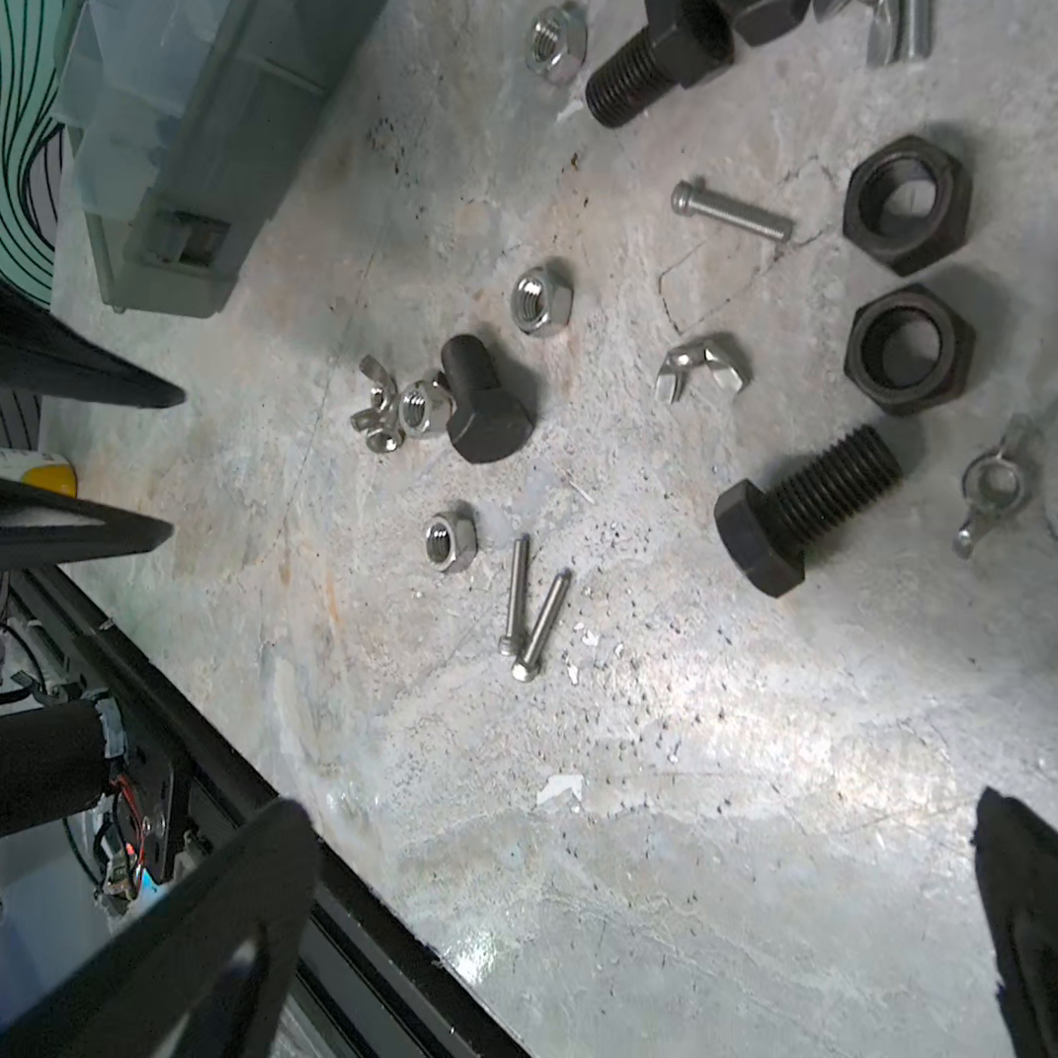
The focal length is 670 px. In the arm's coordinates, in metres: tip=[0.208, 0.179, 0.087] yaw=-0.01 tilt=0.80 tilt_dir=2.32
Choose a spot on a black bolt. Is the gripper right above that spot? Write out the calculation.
Black bolt: pixel (772, 525)
Spot straight below the gripper: (825, 709)
Error right in the image ≈ -0.004 m
Error up in the image ≈ 0.042 m
Image right, in the arm's axes = (cos(yaw), sin(yaw)) = (cos(-0.01), sin(-0.01)) = (1.000, -0.010)
Image up, in the arm's axes = (-sin(yaw), cos(yaw)) = (0.010, 1.000)
Move = error right * image right + error up * image up = -0.004 * (1.000, -0.010) + 0.042 * (0.010, 1.000) = (-0.004, 0.042) m
Target = tip + move = (0.208, 0.179) + (-0.004, 0.042) = (0.204, 0.221) m
Distance to move = sqrt((-0.004)^2 + 0.042^2) = 0.042 m
Lined up (within 0.02 m)? 0.042 >= 0.02, so no
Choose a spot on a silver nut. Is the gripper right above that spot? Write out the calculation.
Silver nut: pixel (554, 39)
Spot straight below the gripper: (825, 709)
Error right in the image ≈ -0.082 m
Error up in the image ≈ 0.188 m
Image right, in the arm's axes = (cos(yaw), sin(yaw)) = (cos(-0.01), sin(-0.01)) = (1.000, -0.010)
Image up, in the arm's axes = (-sin(yaw), cos(yaw)) = (0.010, 1.000)
Move = error right * image right + error up * image up = -0.082 * (1.000, -0.010) + 0.188 * (0.010, 1.000) = (-0.080, 0.189) m
Target = tip + move = (0.208, 0.179) + (-0.080, 0.189) = (0.128, 0.368) m
Distance to move = sqrt((-0.080)^2 + 0.189^2) = 0.205 m
Lined up (within 0.02 m)? 0.205 >= 0.02, so no
